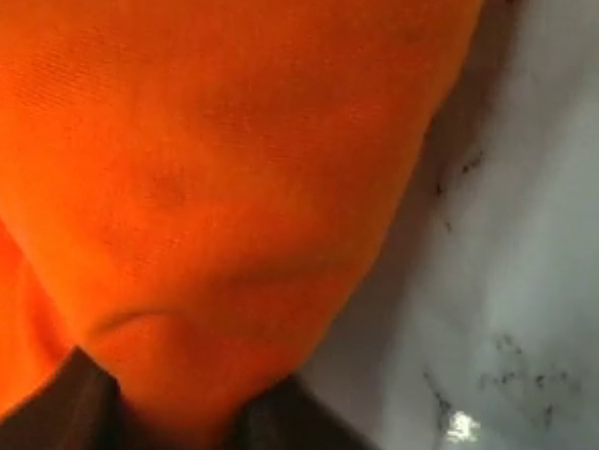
How far is the point at (317, 234) to the point at (391, 193)? Answer in millimetres. Answer in a sentence.

As the crow flies, the point at (317, 234) to the point at (391, 193) is 14 millimeters.

Tell me if the point at (317, 234) is farther away than the point at (514, 248). True or false?

False.

which is deeper the point at (475, 170) or the point at (291, 117)
Answer in a sentence.

In terms of distance to the camera, between the point at (475, 170) and the point at (291, 117) the larger belongs to the point at (475, 170).

Estimate depth: the point at (223, 275). Answer in millimetres. Tell me briefly.

The depth of the point at (223, 275) is 102 millimeters.

